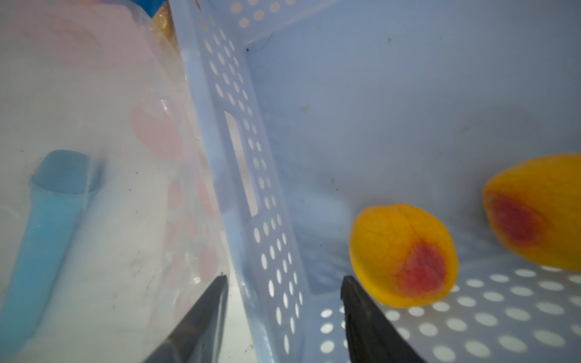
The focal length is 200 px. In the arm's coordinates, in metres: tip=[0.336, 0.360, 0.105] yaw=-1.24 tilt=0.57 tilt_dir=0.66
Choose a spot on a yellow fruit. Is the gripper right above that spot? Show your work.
Yellow fruit: at (402, 252)
Spot straight below the gripper: (305, 243)
Gap right in the picture ≈ 0.061 m
Gap up in the picture ≈ 0.011 m (measured parallel to the ground, though from here the point appears below the landing spot)
Picture right, in the arm's axes = (cos(yaw), sin(yaw)) = (cos(-1.24), sin(-1.24)) = (0.325, -0.946)
Picture up, in the arm's axes = (-sin(yaw), cos(yaw)) = (0.946, 0.325)
Move = gap right × picture right + gap up × picture up = 0.061 × (0.325, -0.946) + 0.011 × (0.946, 0.325) = (0.030, -0.054) m
New position = tip + move = (0.336, 0.360) + (0.030, -0.054) = (0.366, 0.306) m
Length of the move = √(0.030² + (-0.054)²) = 0.062 m
Lined up (within 0.02 m)? 0.062 ≥ 0.02, so no
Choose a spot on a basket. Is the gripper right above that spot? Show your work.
Basket: at (362, 103)
Spot straight below the gripper: (305, 243)
Gap right in the picture ≈ 0.049 m
Gap up in the picture ≈ 0.112 m
Picture right, in the arm's axes = (cos(yaw), sin(yaw)) = (cos(-1.24), sin(-1.24)) = (0.325, -0.946)
Picture up, in the arm's axes = (-sin(yaw), cos(yaw)) = (0.946, 0.325)
Move = gap right × picture right + gap up × picture up = 0.049 × (0.325, -0.946) + 0.112 × (0.946, 0.325) = (0.122, -0.010) m
New position = tip + move = (0.336, 0.360) + (0.122, -0.010) = (0.458, 0.350) m
Length of the move = √(0.122² + (-0.010)²) = 0.122 m
Lined up (within 0.02 m)? 0.122 ≥ 0.02, so no
